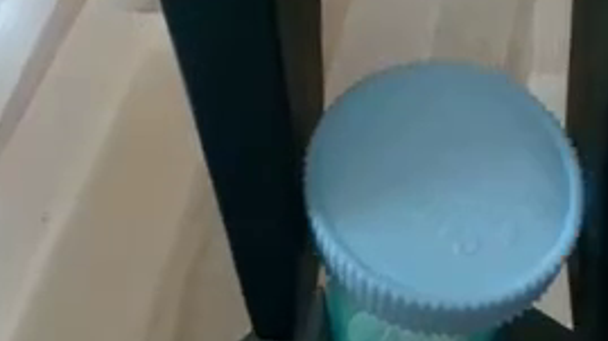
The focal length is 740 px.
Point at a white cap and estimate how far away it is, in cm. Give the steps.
Position in the image: (441, 177)
Edge pixels: (306, 198), (582, 198)
Span in the image = 582 - 306 = 276 px
Actual span ~ 2.6 cm
Depth = focal length * actual span / span in the image = 740 * 2.6 / 276 = 7.0 cm
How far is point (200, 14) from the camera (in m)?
0.068
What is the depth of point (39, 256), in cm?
29.1
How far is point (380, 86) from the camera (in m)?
0.074
